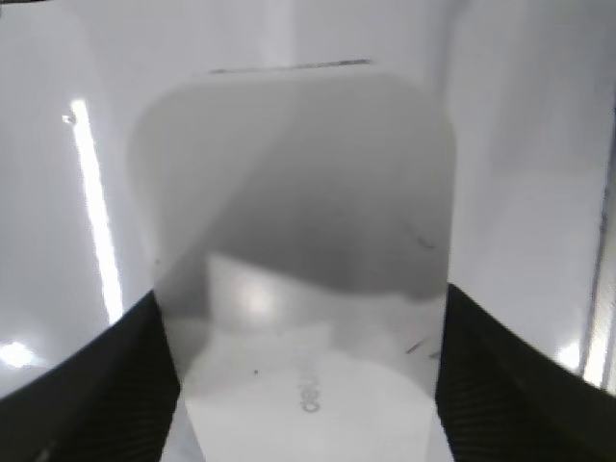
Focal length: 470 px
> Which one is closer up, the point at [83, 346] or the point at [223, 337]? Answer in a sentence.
For the point at [83, 346] versus the point at [223, 337], closer to the camera is the point at [223, 337].
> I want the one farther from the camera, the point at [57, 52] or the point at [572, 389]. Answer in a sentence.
Between the point at [57, 52] and the point at [572, 389], the greater distance from the camera belongs to the point at [57, 52].
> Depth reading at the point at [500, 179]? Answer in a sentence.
In this image, the depth of the point at [500, 179] is roughly 21.2 centimetres.
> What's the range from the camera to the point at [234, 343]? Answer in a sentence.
The image puts the point at [234, 343] at a depth of 11.0 centimetres.
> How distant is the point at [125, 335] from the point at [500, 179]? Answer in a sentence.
The vector from the point at [500, 179] to the point at [125, 335] has a length of 17.5 centimetres.
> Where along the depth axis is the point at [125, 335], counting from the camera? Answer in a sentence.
The distance between the camera and the point at [125, 335] comes out to 9.0 centimetres.
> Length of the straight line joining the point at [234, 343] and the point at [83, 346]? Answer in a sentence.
The point at [234, 343] and the point at [83, 346] are 20.5 centimetres apart.
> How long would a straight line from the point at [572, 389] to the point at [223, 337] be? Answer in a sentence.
The point at [572, 389] and the point at [223, 337] sit about 7.0 centimetres from each other.
